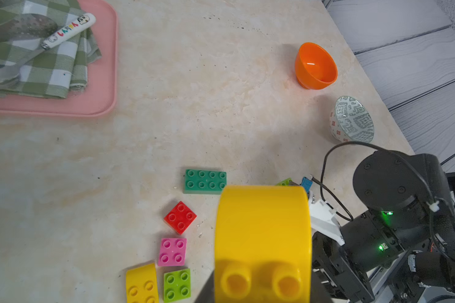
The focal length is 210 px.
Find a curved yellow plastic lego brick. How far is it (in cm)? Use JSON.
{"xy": [261, 233], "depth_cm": 6.8}
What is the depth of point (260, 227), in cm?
6.8
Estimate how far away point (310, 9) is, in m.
0.646
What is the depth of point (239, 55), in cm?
45.1
